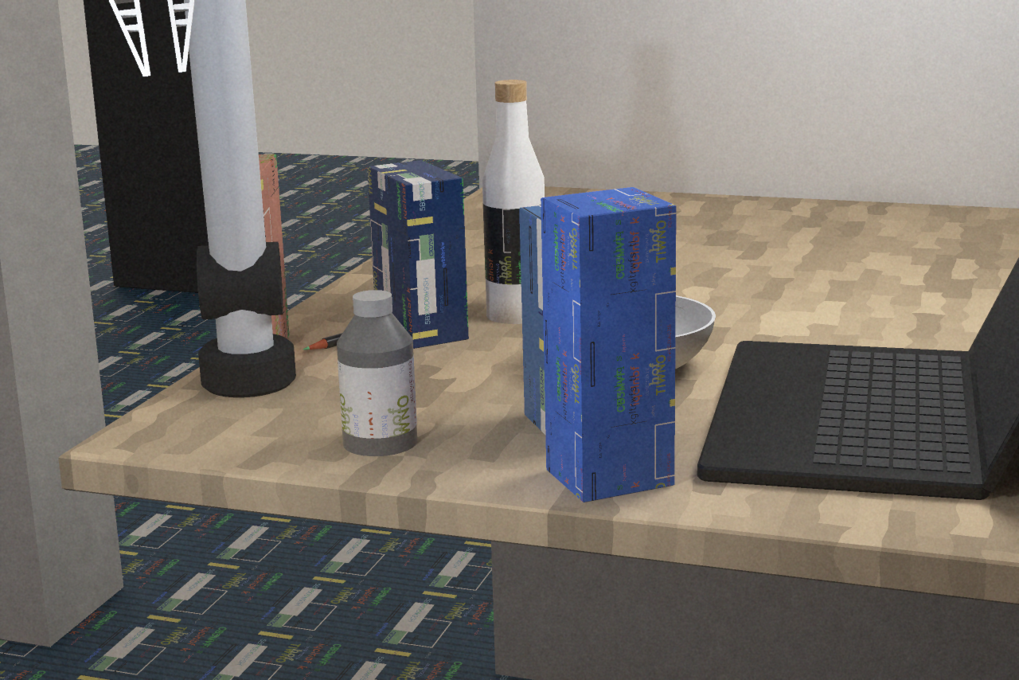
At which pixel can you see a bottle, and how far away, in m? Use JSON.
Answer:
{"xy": [504, 199], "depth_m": 1.511}

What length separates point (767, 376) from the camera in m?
1.348

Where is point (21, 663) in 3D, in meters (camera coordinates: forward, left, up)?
(2.465, 0.758, -0.503)

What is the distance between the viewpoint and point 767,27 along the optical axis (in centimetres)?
197.7

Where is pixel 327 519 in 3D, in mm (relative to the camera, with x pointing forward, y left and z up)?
(1186, 136, -134)

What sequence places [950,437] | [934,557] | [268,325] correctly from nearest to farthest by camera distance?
[934,557]
[950,437]
[268,325]

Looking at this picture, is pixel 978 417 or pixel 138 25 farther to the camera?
pixel 978 417

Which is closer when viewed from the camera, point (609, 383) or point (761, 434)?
point (609, 383)

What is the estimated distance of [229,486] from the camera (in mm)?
1206

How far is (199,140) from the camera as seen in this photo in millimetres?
1302

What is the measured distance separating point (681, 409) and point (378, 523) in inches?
11.26

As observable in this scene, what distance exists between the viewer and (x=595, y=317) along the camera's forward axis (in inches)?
43.17

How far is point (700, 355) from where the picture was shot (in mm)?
1442

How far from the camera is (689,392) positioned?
4.424 ft

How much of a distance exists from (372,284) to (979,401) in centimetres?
68.9

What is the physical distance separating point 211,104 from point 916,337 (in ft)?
2.218

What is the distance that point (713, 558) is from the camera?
1.094 meters

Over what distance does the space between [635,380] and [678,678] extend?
127.0 cm
